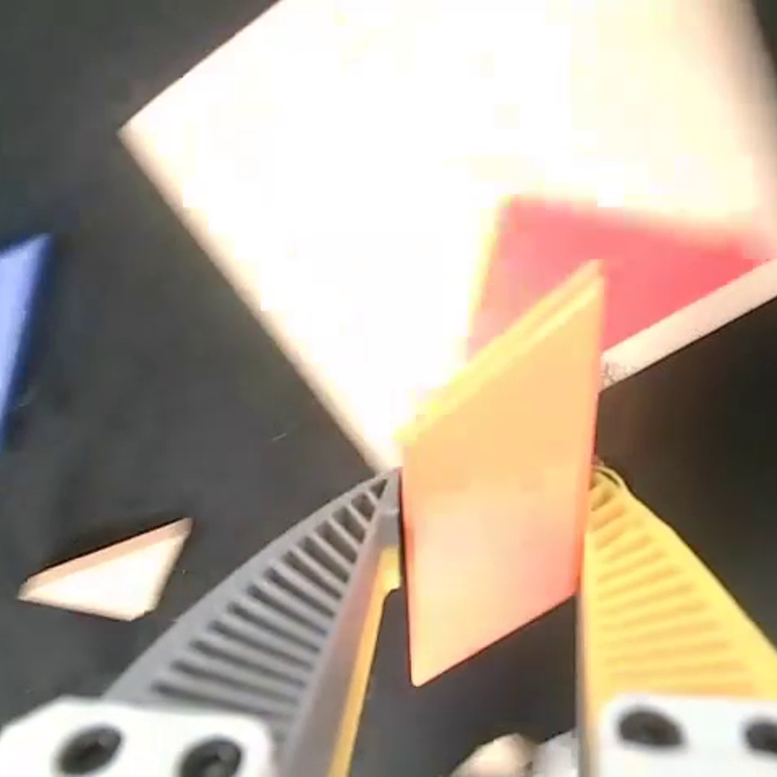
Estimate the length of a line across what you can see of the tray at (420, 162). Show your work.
Real span ≈ 13.6 cm
Edges: (227, 275), (767, 66)
Span in the image = √((767 − 227)² + (275 − 66)²) = 579 px
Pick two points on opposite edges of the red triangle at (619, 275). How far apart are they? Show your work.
Real span ≈ 3.4 cm
Edges: (615, 346), (624, 218)
Span in the image = √((624 − 615)² + (346 − 218)²) = 128 px
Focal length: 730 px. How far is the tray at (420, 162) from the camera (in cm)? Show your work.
Distance = focal length × real span ÷ span in the image = 730 × 13.6 ÷ 579 = 17.1 cm
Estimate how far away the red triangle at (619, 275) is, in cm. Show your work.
Distance = focal length × real span ÷ span in the image = 730 × 3.4 ÷ 128 = 19.4 cm
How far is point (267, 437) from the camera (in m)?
0.21
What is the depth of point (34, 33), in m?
0.17
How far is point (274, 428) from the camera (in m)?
0.21
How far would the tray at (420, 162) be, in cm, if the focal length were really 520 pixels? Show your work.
Distance = focal length × real span ÷ span in the image = 520 × 13.6 ÷ 579 = 12.2 cm
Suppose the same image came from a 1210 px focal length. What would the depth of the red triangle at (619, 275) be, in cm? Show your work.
Distance = focal length × real span ÷ span in the image = 1210 × 3.4 ÷ 128 = 32.1 cm
